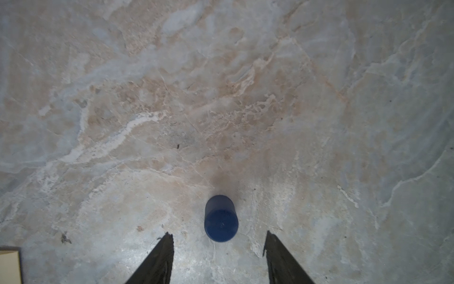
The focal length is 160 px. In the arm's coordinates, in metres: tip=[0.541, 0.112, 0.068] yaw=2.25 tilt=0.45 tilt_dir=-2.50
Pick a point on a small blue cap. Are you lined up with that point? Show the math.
Small blue cap: at (221, 219)
Where the gripper would land: (216, 228)
Offset right in the picture ≈ 0.004 m
Offset up in the picture ≈ 0.006 m
Picture right, in the arm's axes = (cos(yaw), sin(yaw)) = (cos(2.25), sin(2.25)) = (-0.628, 0.778)
Picture up, in the arm's axes = (-sin(yaw), cos(yaw)) = (-0.778, -0.628)
Move = offset right × picture right + offset up × picture up = 0.004 × (-0.628, 0.778) + 0.006 × (-0.778, -0.628) = (-0.007, -0.001) m
Target = tip + move = (0.541, 0.112) + (-0.007, -0.001) = (0.534, 0.111) m
Distance to move = √((-0.007)² + (-0.001)²) = 0.007 m
Lined up (within 0.02 m)? 0.007 < 0.02, so yes
